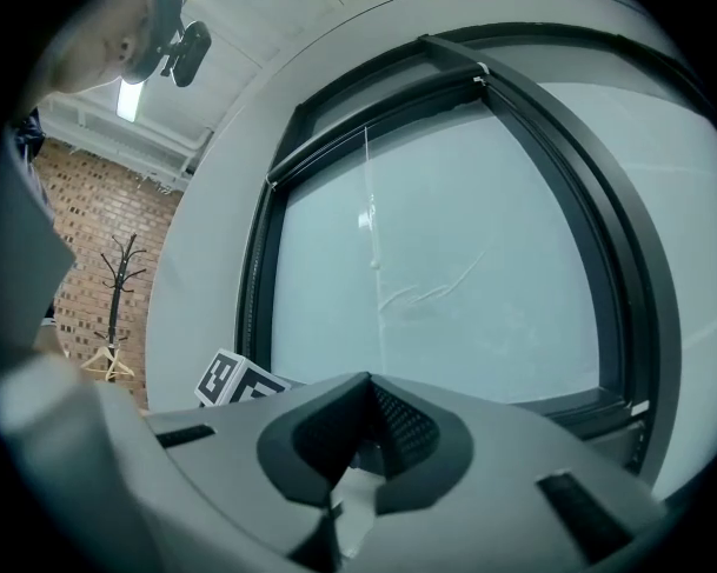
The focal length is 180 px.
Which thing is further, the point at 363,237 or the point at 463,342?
the point at 363,237

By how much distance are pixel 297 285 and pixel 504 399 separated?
55.1 centimetres

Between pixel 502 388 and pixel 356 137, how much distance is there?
28.17 inches

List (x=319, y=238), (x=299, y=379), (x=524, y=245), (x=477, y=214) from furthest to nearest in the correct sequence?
(x=319, y=238) > (x=299, y=379) > (x=477, y=214) > (x=524, y=245)

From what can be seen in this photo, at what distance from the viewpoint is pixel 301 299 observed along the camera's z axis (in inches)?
19.50

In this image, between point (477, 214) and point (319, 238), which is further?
point (319, 238)

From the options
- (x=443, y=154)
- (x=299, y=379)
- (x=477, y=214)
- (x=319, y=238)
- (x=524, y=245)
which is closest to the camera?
(x=524, y=245)

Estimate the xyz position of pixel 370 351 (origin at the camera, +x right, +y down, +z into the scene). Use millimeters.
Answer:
(23, 131, 346)

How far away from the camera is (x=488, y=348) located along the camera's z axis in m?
0.23

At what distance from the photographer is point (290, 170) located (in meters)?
0.59

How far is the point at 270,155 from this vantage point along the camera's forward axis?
0.69 metres

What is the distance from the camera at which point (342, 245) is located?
451 millimetres

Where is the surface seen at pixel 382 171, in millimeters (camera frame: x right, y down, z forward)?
(62, -315, 432)

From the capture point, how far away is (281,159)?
2.341ft

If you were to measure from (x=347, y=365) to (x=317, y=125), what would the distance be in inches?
52.83

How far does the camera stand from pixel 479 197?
28.3cm

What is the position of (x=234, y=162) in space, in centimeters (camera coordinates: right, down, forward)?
(-50.8, -50.3, 55.8)

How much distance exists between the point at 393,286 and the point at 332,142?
511mm

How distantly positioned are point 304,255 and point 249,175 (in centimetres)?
47.8

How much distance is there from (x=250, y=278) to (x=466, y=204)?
25.33 inches

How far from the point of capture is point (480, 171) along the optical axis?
28.6 centimetres

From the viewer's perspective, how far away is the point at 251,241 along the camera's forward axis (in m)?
0.59

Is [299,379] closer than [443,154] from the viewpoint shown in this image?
No
